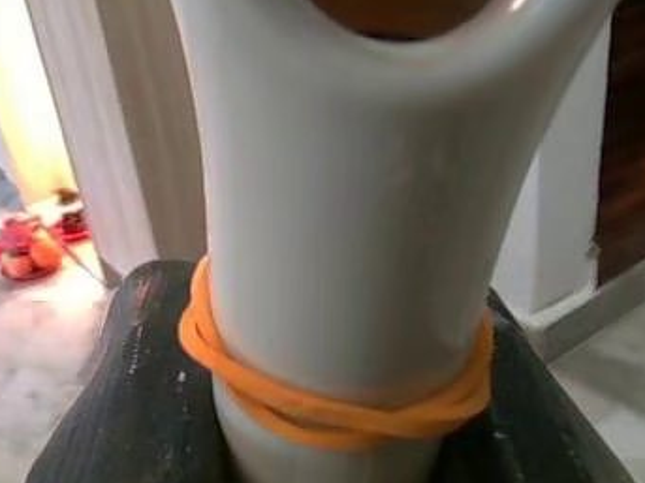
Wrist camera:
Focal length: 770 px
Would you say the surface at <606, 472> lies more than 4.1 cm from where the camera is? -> yes
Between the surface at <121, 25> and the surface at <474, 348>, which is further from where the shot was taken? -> the surface at <121, 25>
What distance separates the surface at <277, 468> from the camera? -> 6.2 cm
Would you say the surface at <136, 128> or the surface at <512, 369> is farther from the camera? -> the surface at <136, 128>
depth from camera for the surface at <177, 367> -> 6.6 cm
